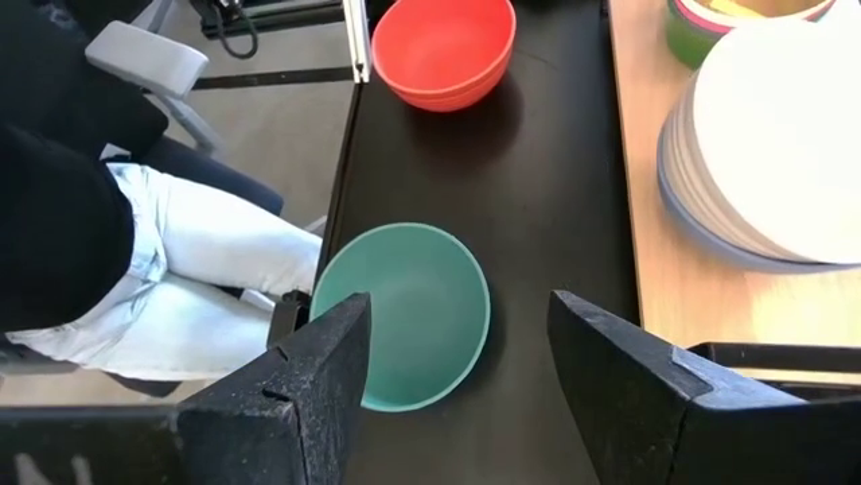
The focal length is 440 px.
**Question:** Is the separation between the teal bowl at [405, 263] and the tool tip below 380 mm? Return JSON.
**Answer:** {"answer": true}

